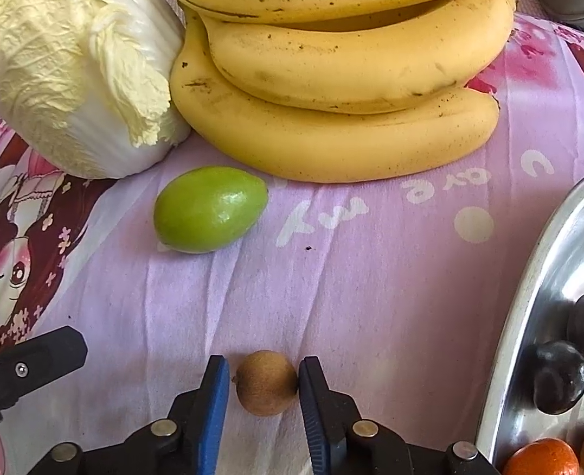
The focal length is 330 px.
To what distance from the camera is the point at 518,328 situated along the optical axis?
86 mm

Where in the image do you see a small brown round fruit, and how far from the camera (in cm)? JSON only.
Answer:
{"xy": [265, 389], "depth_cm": 11.1}

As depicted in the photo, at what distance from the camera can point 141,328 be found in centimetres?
15.0

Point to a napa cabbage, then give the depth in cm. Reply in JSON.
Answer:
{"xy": [58, 46], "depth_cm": 9.0}

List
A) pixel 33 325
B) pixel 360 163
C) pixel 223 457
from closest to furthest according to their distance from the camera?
pixel 223 457 < pixel 360 163 < pixel 33 325

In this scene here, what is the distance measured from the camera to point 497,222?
131 mm

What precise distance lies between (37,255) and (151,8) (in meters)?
0.19

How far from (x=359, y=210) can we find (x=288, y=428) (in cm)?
10.0

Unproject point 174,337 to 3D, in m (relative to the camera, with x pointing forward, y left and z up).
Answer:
(0.144, 0.055, -0.047)

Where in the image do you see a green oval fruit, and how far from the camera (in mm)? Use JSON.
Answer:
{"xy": [209, 209], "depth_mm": 138}

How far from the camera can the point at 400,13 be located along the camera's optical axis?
12.2 centimetres

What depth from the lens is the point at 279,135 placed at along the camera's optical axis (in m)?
0.15

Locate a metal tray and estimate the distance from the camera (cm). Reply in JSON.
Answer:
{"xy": [529, 277], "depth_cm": 9.1}

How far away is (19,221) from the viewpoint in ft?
0.72

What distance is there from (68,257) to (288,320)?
15.6cm

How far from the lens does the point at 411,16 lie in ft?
0.40

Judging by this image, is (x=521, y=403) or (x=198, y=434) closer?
(x=198, y=434)

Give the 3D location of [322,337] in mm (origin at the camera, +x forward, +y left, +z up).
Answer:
(131, -13, -40)

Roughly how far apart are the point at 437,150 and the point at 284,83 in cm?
7.7

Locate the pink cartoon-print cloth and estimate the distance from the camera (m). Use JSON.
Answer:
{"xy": [362, 274], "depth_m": 0.138}

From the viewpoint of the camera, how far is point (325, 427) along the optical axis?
7.5 cm

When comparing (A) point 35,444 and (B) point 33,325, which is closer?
(A) point 35,444
